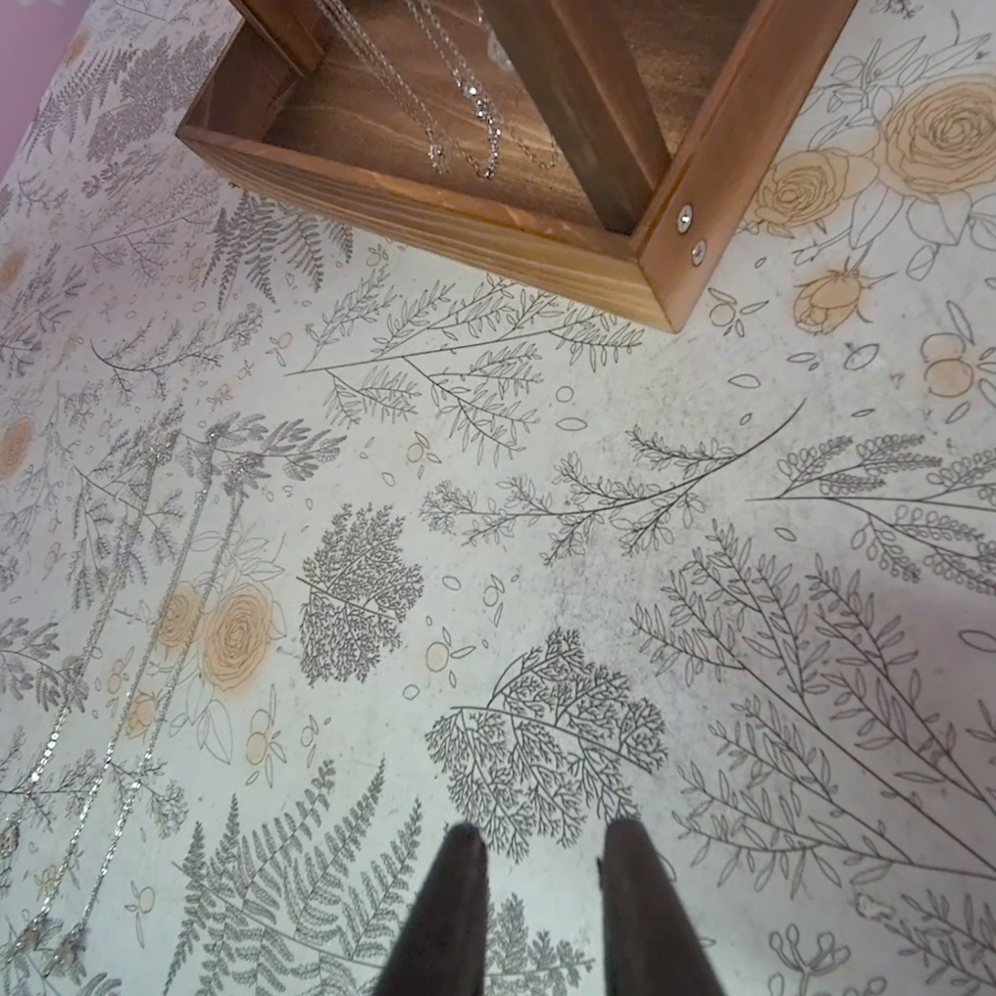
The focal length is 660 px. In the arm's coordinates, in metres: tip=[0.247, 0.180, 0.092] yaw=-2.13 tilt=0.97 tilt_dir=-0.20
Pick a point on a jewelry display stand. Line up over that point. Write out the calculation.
Jewelry display stand: pixel (664, 24)
Spot straight below the gripper: (697, 841)
Error right in the image ≈ 0.014 m, ignoring height (the point only appears left of the landing spot because of the viewpoint)
Error up in the image ≈ 0.265 m
Image right, in the arm's axes = (cos(yaw), sin(yaw)) = (cos(-2.13), sin(-2.13)) = (-0.531, -0.848)
Image up, in the arm's axes = (-sin(yaw), cos(yaw)) = (0.848, -0.531)
Move = error right * image right + error up * image up = 0.014 * (-0.531, -0.848) + 0.265 * (0.848, -0.531) = (0.217, -0.153) m
Target = tip + move = (0.247, 0.180) + (0.217, -0.153) = (0.464, 0.027) m
Distance to move = sqrt(0.217^2 + (-0.153)^2) = 0.266 m
Already lined up (within 0.02 m)? 0.266 >= 0.02, so no
